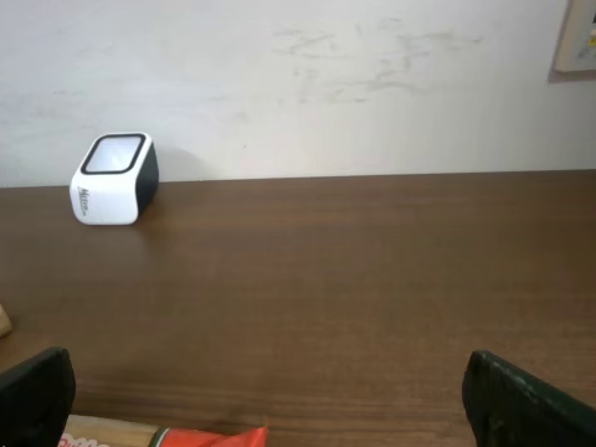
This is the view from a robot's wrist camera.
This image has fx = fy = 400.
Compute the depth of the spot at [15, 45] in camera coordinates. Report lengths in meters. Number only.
0.537

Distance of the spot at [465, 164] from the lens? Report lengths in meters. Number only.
0.617

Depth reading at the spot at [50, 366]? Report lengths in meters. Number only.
0.082

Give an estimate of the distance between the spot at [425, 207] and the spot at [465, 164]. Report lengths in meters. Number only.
0.143

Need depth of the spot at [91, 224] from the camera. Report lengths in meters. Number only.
0.516

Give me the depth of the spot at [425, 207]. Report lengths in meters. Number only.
0.526

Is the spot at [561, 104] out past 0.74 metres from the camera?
no

